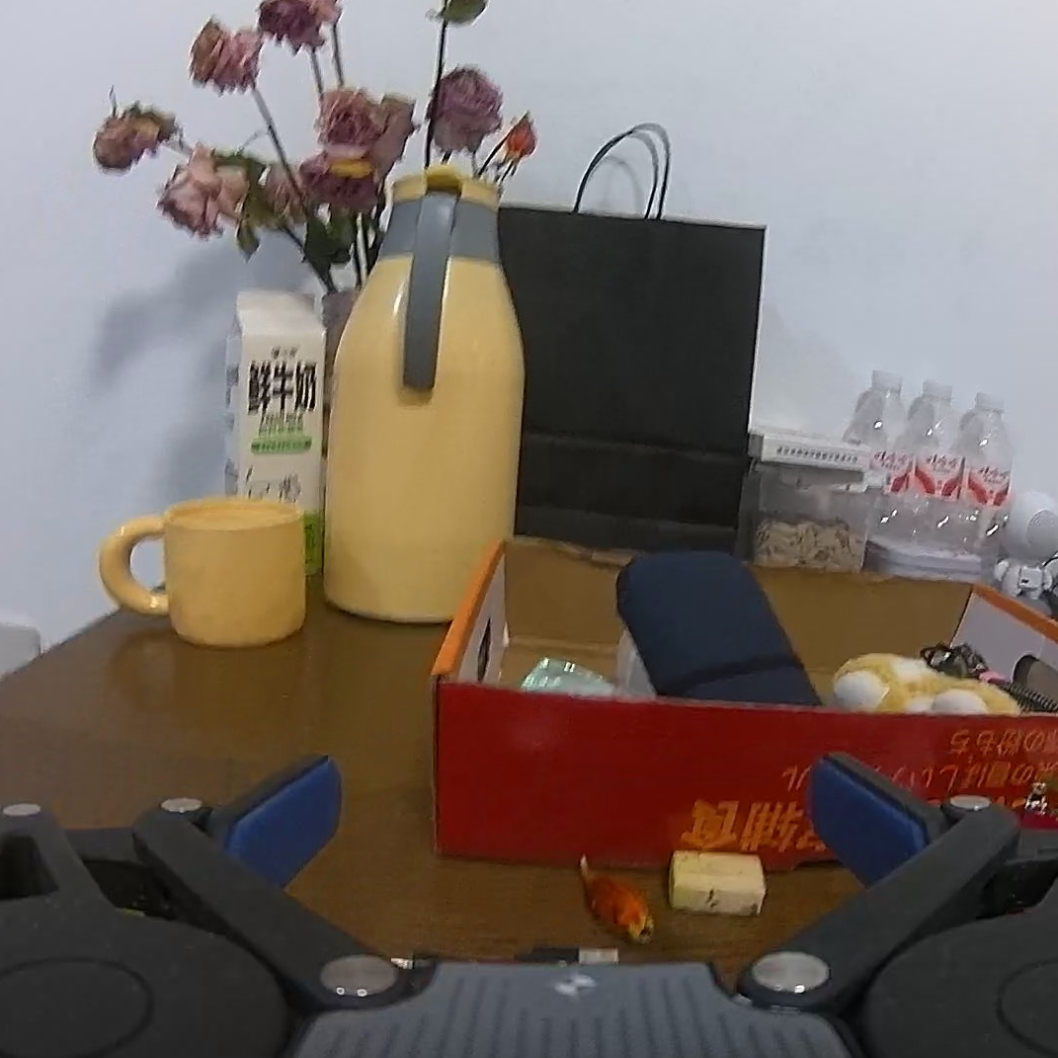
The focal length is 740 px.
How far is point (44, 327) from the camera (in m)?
0.67
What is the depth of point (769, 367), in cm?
70.0
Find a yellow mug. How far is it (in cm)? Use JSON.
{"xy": [232, 553], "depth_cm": 40.2}
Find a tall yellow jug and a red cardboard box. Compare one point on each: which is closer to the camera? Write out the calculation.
Tall yellow jug: at (430, 370), depth: about 43.5 cm
Red cardboard box: at (533, 775), depth: about 23.4 cm
Depths: 23.4 < 43.5
Closer: red cardboard box
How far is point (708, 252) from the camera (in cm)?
56.7
